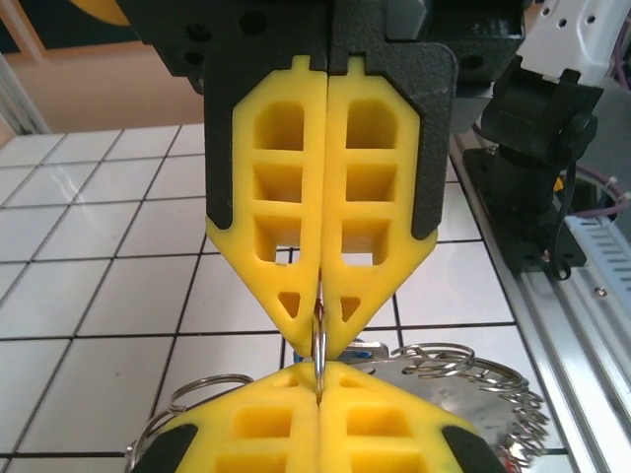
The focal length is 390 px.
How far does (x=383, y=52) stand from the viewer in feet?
0.263

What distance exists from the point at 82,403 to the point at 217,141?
32.5 centimetres

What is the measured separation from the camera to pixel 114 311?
378mm

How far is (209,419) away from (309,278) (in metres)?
0.034

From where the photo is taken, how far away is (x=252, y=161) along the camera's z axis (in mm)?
84

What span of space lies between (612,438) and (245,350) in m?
0.275

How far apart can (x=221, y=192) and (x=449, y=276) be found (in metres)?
0.326

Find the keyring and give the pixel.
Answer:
[320,340]

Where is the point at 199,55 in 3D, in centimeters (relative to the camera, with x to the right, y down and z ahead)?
(-3.1, -5.0, 10.5)

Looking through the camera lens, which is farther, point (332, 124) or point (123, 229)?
point (123, 229)

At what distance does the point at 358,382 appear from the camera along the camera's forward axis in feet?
0.262

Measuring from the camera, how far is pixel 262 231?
9.3 cm

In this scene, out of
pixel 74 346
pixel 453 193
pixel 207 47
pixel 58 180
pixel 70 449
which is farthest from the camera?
pixel 58 180

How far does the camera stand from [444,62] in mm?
80

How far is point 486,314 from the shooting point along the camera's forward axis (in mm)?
339

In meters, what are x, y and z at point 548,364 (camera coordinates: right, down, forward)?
(0.185, 0.098, 0.303)

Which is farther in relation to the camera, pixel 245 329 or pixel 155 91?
pixel 155 91

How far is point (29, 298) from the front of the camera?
1.313ft
